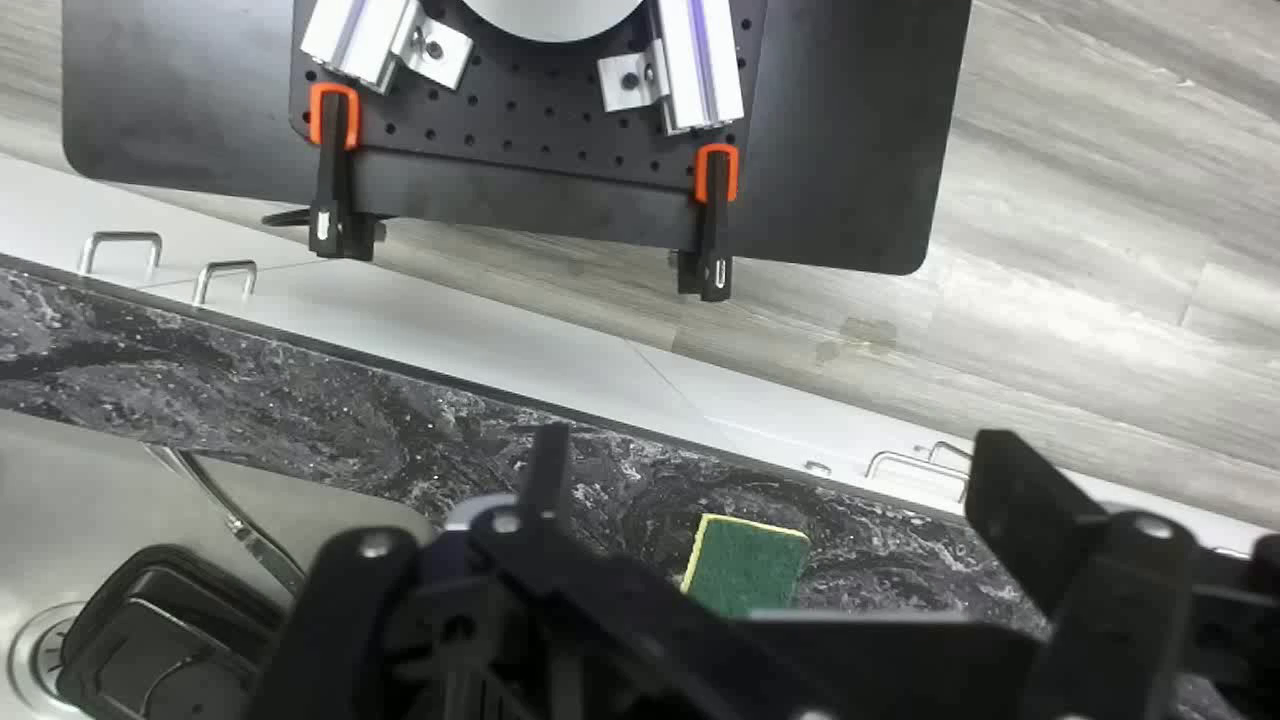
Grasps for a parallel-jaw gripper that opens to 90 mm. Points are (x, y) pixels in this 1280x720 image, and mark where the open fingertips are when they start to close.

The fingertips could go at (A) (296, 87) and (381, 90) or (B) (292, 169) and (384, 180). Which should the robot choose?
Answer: B

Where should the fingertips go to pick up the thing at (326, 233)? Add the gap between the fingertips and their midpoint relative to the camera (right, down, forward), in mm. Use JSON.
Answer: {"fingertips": [[310, 170], [367, 174]], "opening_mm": 36, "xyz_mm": [-199, -127, 487]}

